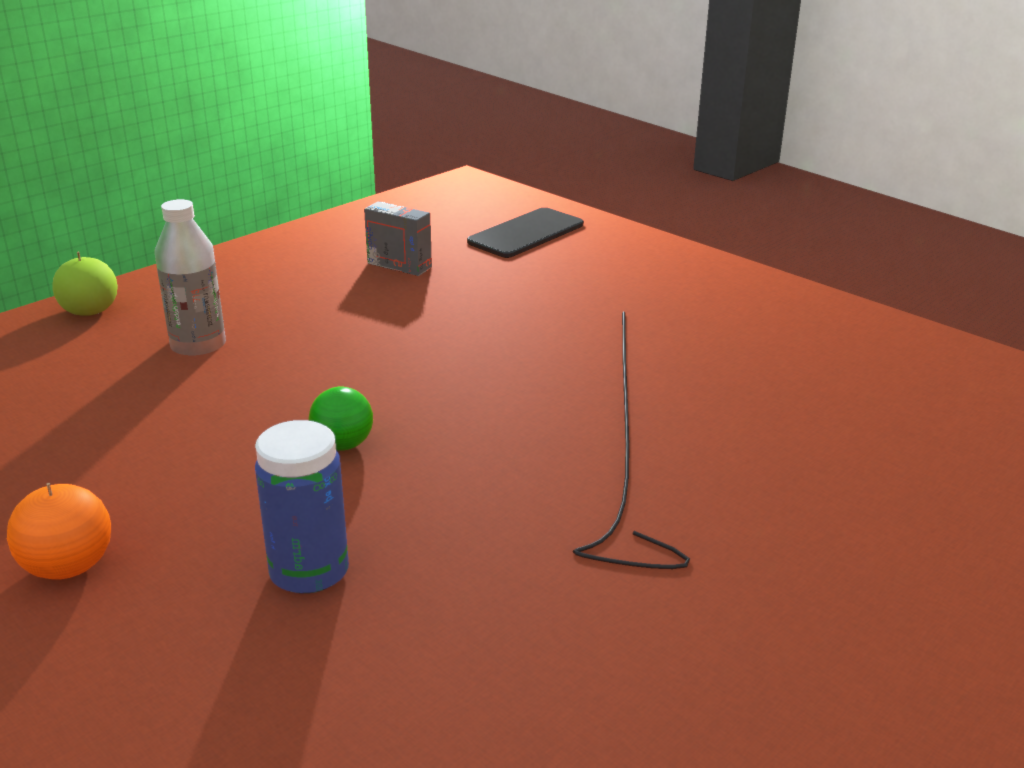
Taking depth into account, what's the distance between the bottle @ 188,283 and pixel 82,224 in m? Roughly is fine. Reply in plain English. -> They're about 0.5 m apart.
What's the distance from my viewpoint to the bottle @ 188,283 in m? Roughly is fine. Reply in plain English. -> It's about 1.1 m away.
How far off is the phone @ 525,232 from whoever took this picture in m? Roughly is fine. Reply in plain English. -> 1.4 m or so.
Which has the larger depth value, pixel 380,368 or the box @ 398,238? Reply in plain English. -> The box @ 398,238 is the more distant one.
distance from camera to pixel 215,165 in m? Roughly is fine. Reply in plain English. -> It's about 1.6 m away.
